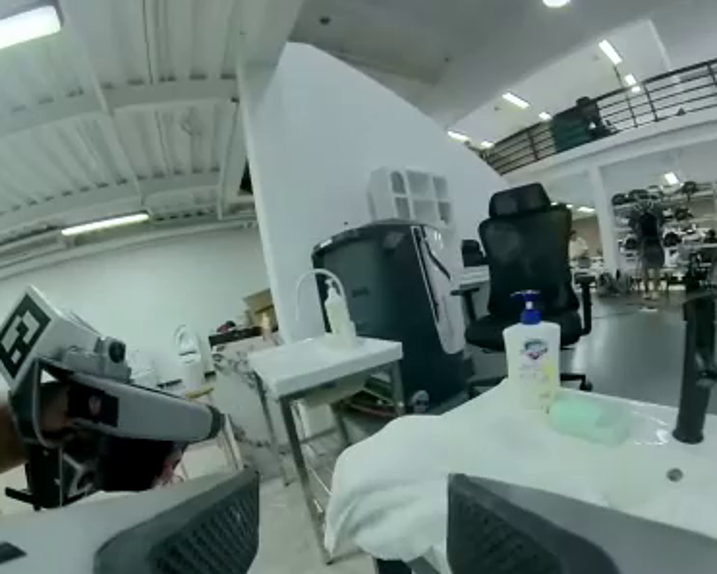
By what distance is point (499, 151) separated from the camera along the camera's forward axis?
6.230m

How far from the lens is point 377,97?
3.369m

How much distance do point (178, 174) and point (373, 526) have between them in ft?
14.077

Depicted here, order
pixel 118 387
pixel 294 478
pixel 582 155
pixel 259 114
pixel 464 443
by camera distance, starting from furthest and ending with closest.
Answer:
1. pixel 582 155
2. pixel 259 114
3. pixel 294 478
4. pixel 464 443
5. pixel 118 387

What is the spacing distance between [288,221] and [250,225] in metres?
3.828

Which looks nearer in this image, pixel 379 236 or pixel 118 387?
pixel 118 387

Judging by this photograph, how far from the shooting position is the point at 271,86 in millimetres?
1812

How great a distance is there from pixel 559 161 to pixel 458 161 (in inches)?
114.58

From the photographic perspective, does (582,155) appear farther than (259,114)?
Yes

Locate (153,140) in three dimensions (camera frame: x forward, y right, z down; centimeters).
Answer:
(252.8, -206.6, -159.4)

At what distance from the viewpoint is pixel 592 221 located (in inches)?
190.96

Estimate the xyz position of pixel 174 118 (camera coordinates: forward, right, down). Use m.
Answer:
(2.349, -1.694, -1.657)

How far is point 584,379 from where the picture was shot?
1.309 metres

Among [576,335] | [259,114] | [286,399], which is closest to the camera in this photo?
[286,399]

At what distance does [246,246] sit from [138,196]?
2313 millimetres

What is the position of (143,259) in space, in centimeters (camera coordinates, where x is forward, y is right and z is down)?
(438.8, -370.2, -58.2)

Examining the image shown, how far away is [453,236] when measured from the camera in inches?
136.29

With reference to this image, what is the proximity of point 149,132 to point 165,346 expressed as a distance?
3533mm

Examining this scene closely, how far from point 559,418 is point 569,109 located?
7039 mm

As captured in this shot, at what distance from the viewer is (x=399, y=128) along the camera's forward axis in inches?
135.49

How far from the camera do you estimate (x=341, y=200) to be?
2.892m

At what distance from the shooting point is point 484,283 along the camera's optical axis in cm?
310.3

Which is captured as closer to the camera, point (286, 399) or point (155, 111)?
point (286, 399)
